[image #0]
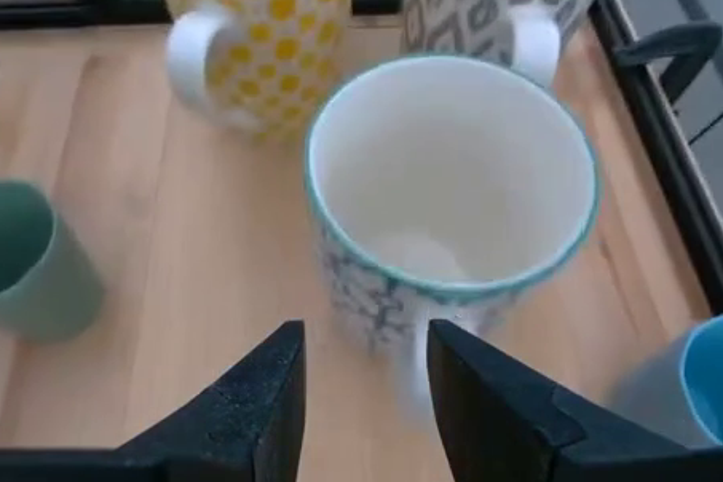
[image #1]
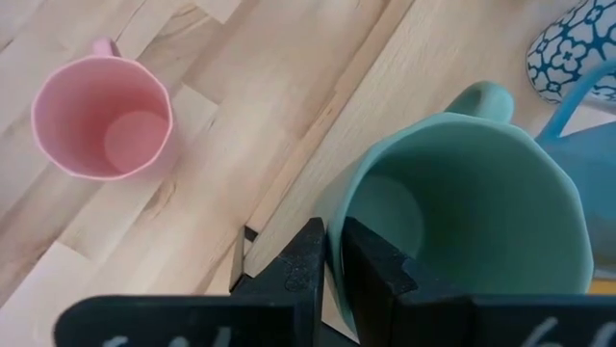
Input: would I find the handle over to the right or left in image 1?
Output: right
